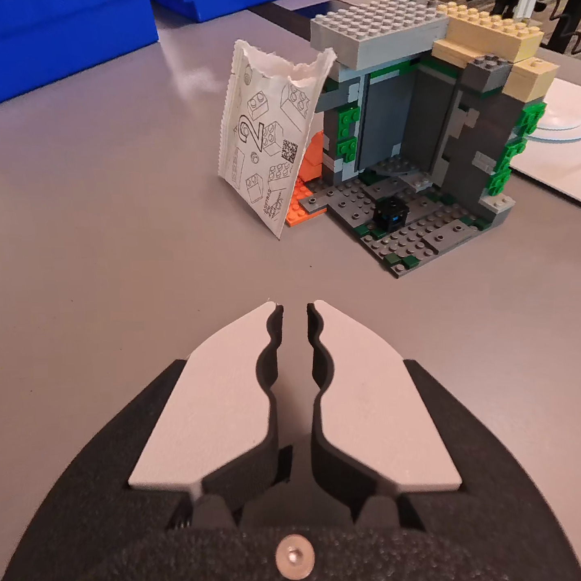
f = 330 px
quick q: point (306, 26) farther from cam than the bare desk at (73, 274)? Yep.
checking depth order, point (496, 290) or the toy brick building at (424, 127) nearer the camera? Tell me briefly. Of point (496, 290) and the toy brick building at (424, 127), the camera is closer to point (496, 290).
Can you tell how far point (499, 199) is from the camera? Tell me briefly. From the lens, point (499, 199) is about 8.9 in away.
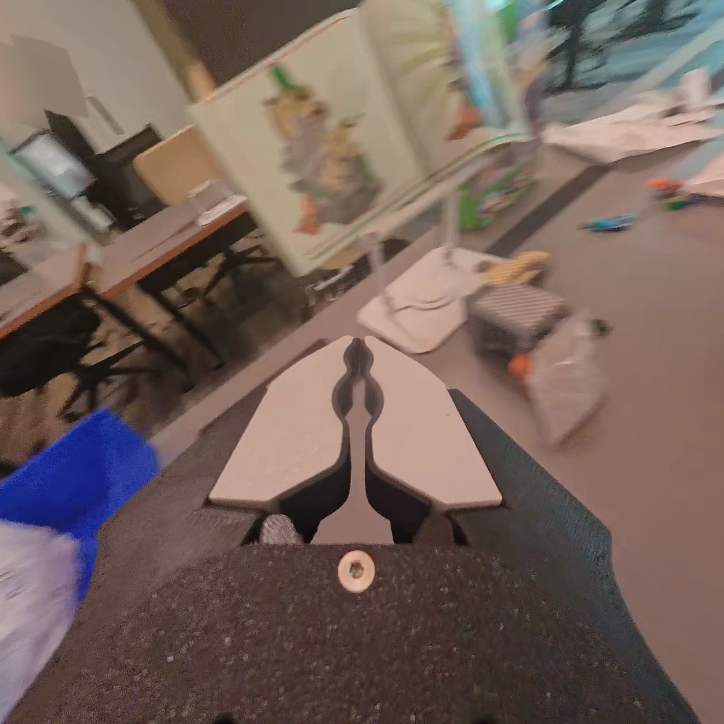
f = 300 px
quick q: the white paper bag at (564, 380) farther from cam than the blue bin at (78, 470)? Nope.
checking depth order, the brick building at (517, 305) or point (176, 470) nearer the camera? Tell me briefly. Of the brick building at (517, 305) and point (176, 470), the camera is closer to point (176, 470).
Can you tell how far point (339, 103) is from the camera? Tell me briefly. From the lens, point (339, 103) is about 12.1 in away.
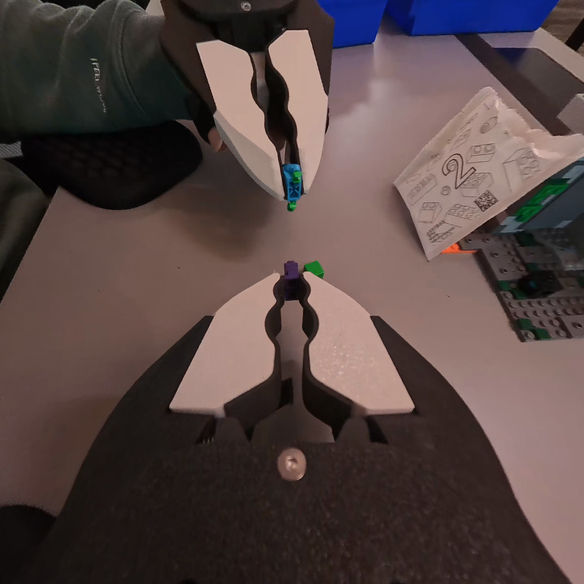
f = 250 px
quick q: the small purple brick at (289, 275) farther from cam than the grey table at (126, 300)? Nope.
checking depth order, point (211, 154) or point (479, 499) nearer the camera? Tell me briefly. Of point (211, 154) and point (479, 499), the camera is closer to point (479, 499).
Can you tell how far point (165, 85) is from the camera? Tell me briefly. From the lens, point (165, 85) is about 8.3 in away.
